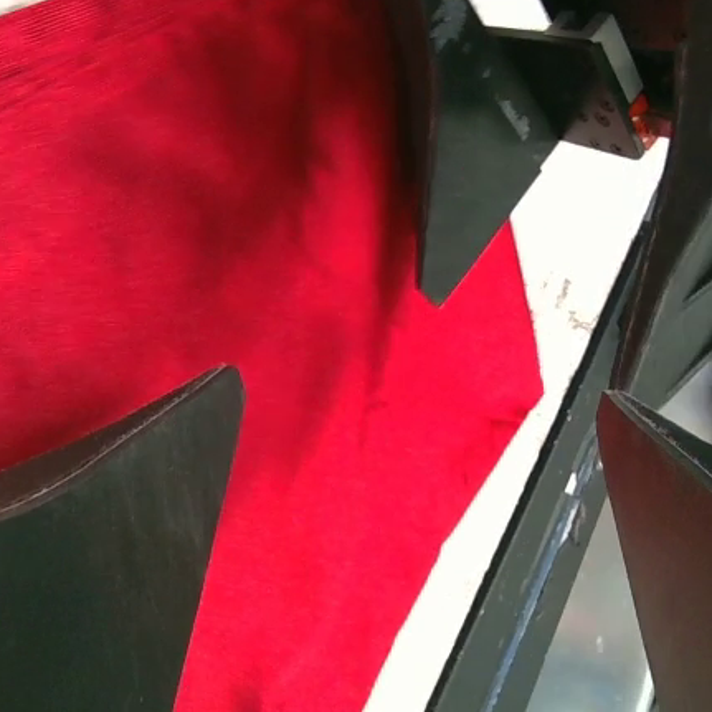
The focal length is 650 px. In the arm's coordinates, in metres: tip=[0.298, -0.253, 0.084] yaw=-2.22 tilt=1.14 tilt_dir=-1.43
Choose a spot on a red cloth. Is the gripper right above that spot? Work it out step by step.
Red cloth: pixel (161, 195)
Going straight down, the gripper lands at: (228, 367)
Gap right in the picture ≈ -0.018 m
Gap up in the picture ≈ 0.048 m
Picture right, in the arm's axes = (cos(yaw), sin(yaw)) = (cos(-2.22), sin(-2.22)) = (-0.605, -0.797)
Picture up, in the arm's axes = (-sin(yaw), cos(yaw)) = (0.797, -0.605)
Move = gap right × picture right + gap up × picture up = -0.018 × (-0.605, -0.797) + 0.048 × (0.797, -0.605) = (0.049, -0.015) m
Target = tip + move = (0.298, -0.253) + (0.049, -0.015) = (0.347, -0.268) m
Distance to move = √(0.049² + (-0.015)²) = 0.051 m
Lined up (within 0.02 m)? 0.051 ≥ 0.02, so no
